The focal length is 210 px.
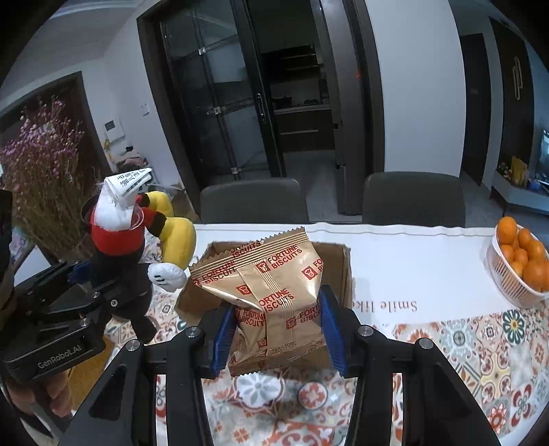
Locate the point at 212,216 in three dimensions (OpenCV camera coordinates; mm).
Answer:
(-224, -67, 708)

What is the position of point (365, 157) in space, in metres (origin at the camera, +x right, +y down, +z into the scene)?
(0.650, -0.585, 1.402)

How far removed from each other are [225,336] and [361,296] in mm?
373

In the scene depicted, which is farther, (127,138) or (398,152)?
(127,138)

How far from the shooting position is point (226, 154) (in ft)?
5.05

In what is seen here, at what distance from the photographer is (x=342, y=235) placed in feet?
1.78

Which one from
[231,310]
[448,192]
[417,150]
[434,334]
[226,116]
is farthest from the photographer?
[226,116]

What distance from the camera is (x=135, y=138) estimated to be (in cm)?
144.3

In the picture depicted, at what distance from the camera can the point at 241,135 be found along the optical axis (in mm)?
1414

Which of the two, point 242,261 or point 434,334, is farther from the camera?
point 434,334

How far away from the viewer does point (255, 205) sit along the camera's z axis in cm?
65.6

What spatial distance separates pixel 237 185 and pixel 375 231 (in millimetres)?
437

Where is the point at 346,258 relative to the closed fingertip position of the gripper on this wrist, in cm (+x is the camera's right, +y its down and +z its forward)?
(9.5, -0.6, 15.4)

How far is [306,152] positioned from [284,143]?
0.38m

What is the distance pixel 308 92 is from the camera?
9.222 feet

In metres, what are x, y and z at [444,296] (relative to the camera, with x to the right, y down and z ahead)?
(0.350, 0.127, 0.327)

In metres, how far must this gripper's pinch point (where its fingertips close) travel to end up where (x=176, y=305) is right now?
0.21

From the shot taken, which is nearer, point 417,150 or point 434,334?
point 434,334

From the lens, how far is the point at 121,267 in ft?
0.35

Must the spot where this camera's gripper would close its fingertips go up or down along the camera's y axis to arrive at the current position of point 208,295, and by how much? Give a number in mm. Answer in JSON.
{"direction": "down", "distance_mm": 66}

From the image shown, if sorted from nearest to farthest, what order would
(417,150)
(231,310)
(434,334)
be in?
(231,310)
(434,334)
(417,150)

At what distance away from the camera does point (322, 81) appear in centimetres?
261.2

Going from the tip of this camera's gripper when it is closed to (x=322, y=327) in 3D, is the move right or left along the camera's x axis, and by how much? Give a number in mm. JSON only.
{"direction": "right", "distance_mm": 22}

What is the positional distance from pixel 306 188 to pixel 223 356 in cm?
234.8

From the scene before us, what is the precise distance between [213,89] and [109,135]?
107.2 centimetres

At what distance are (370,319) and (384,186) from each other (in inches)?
15.17

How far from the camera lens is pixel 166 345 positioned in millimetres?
69
